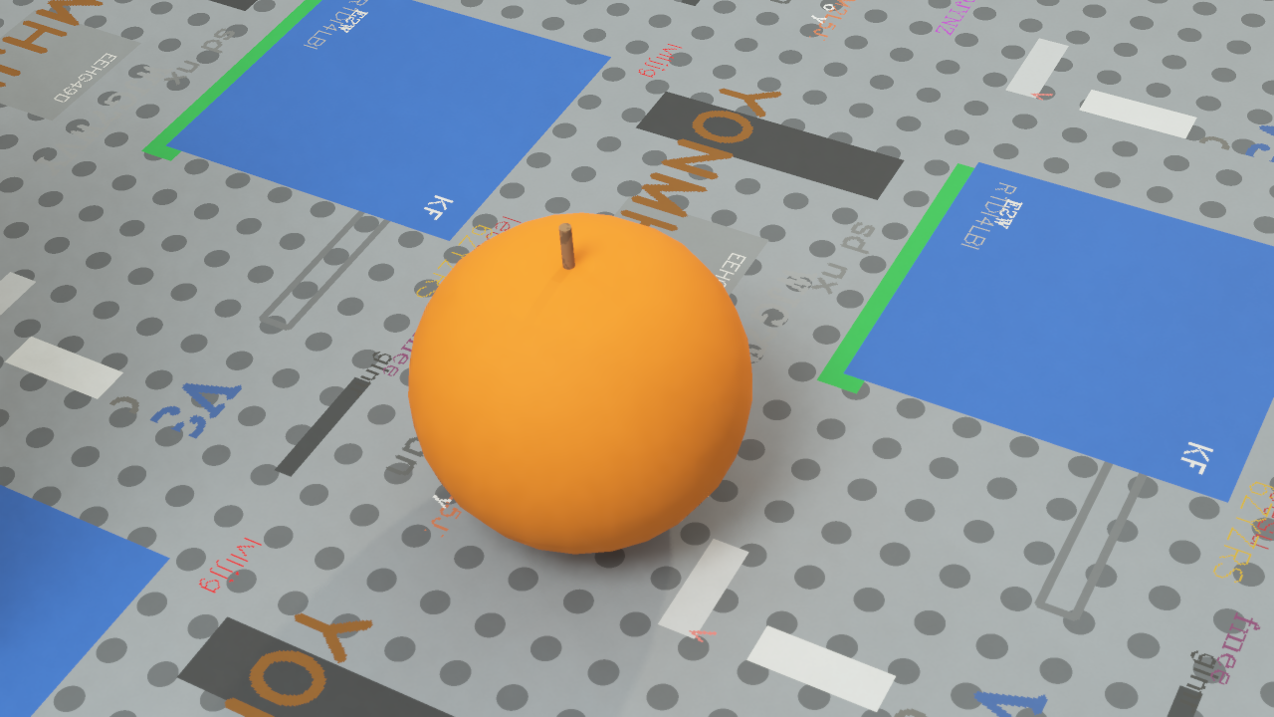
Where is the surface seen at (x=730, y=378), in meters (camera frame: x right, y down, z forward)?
(0.019, 0.004, 0.401)

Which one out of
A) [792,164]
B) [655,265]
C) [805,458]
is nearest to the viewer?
[655,265]

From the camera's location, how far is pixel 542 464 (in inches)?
15.31

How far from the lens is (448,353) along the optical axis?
15.61 inches

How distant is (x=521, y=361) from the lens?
0.387 m

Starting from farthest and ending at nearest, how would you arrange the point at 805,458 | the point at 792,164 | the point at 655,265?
the point at 792,164, the point at 805,458, the point at 655,265

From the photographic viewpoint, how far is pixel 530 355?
38.7cm

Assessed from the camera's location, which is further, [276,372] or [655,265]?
[276,372]

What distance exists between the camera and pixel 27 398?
47.3cm

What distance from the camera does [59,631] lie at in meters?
0.423

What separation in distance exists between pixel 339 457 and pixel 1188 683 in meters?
0.192

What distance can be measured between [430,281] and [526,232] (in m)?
0.091

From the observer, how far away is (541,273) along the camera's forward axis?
0.396m

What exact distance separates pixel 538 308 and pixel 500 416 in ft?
0.074

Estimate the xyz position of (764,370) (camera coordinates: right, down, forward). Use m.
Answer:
(0.030, 0.003, 0.467)

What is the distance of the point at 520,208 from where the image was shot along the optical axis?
0.513m

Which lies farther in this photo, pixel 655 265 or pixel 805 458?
pixel 805 458

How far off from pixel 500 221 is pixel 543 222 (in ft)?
0.322

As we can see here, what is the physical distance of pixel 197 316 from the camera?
49.0 centimetres

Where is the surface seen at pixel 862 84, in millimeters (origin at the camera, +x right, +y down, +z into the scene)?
(61, -75, 542)

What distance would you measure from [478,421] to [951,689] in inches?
4.30

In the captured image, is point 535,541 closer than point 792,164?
Yes
